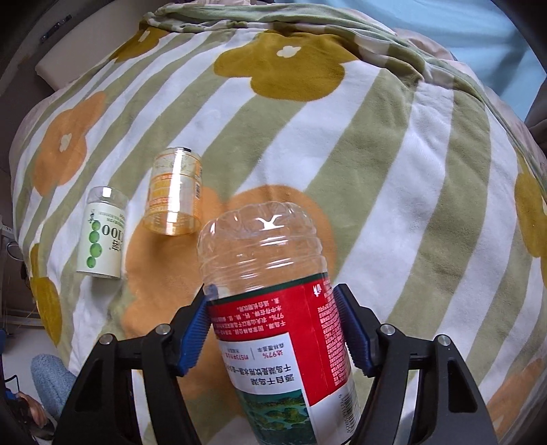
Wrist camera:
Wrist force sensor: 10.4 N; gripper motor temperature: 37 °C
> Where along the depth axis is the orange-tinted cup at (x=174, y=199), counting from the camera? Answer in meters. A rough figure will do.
Around 0.18 m
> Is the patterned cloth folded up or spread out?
Spread out
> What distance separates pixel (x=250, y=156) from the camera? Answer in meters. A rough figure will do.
Around 0.24 m
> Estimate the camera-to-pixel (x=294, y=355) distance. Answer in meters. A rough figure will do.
Around 0.07 m
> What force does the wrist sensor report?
The wrist sensor reports a force of 10.4 N.
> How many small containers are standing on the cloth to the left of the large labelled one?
Two
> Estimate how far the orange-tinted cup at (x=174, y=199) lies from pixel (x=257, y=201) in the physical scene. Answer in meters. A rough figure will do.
Around 0.08 m
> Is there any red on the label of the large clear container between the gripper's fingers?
Yes, there is.
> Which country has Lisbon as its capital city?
Lisbon is the capital city of Portugal.
